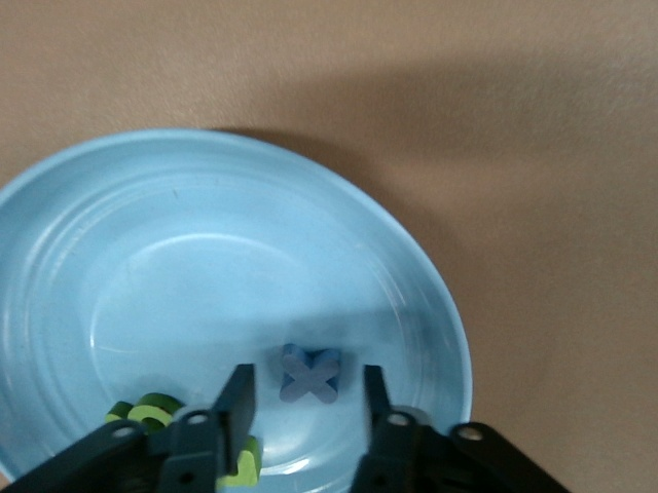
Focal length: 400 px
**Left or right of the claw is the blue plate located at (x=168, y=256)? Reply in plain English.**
From the hand's current position, the blue plate located at (x=168, y=256) is to the left.

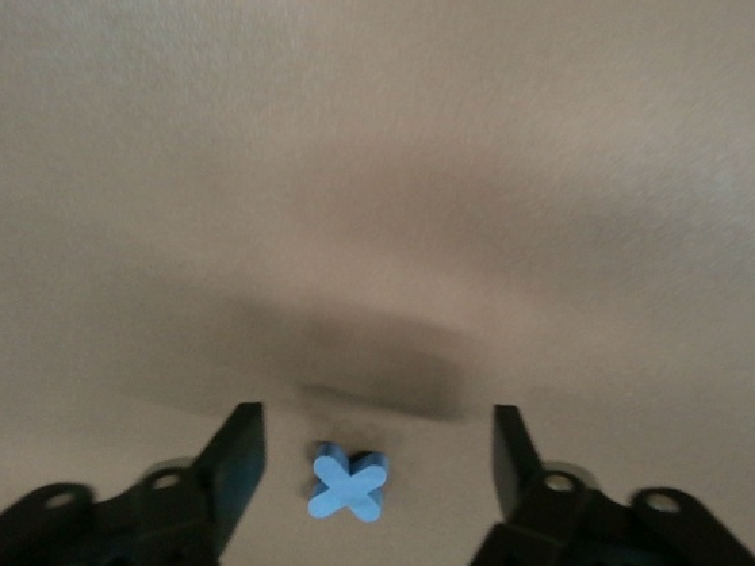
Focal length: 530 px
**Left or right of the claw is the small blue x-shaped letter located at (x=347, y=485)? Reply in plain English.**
From the hand's current position, the small blue x-shaped letter located at (x=347, y=485) is to the left.

